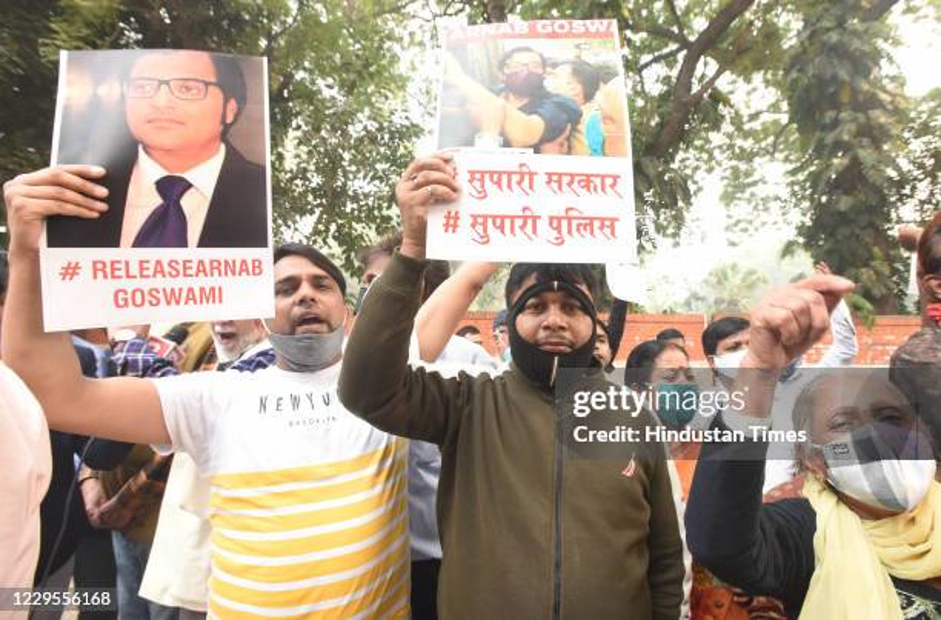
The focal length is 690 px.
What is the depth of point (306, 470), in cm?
123.9
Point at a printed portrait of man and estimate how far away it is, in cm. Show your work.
Position in the image: (174, 160)
Endpoints: (145, 246), (208, 53)
Span in pixels = √((208 − 145)² + (246 − 53)²) = 203 px
Real span ≈ 33.5 cm
Depth = focal length × real span / span in pixels = 690 × 33.5 / 203 = 113.9 cm
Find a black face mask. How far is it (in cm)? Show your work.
Position in the image: (540, 357)
Endpoints: (540, 386), (560, 282)
Span in pixels = √((560 − 540)² + (386 − 282)²) = 106 px
Real span ≈ 19.1 cm
Depth = focal length × real span / span in pixels = 690 × 19.1 / 106 = 124.3 cm
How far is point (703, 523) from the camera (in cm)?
102.8
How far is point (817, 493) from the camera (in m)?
1.23
